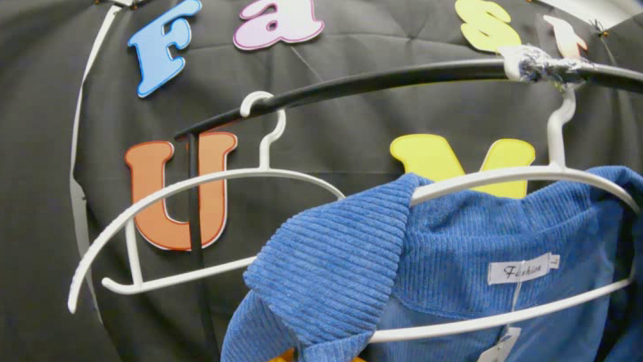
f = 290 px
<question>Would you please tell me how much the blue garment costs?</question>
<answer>Sorry, the photo doesn't show its price.</answer>
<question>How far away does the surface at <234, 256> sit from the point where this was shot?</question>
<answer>57.6 centimeters</answer>
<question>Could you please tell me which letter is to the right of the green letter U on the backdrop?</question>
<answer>The letter U is actually orange, and the letter to its right looks like a yellow Y.</answer>
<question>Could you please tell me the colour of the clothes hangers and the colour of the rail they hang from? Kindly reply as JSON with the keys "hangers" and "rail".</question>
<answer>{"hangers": "white", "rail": "black"}</answer>
